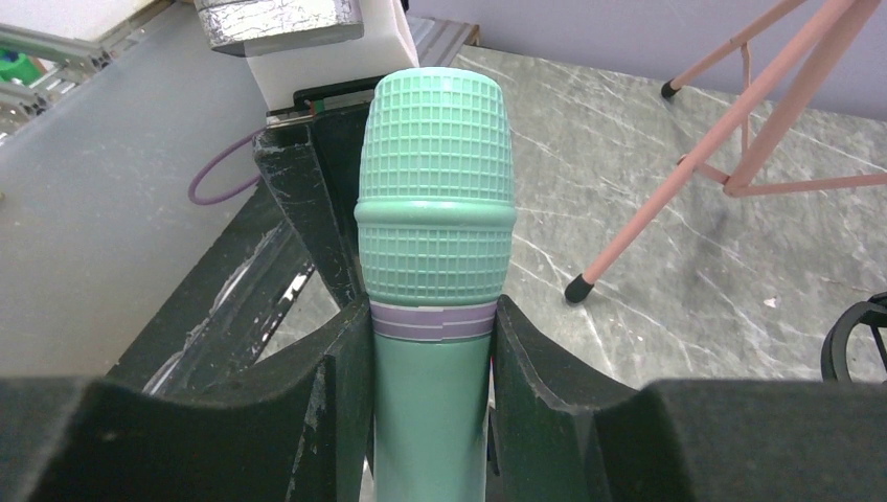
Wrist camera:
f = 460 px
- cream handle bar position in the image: Not found
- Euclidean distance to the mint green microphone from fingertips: 2.0 in
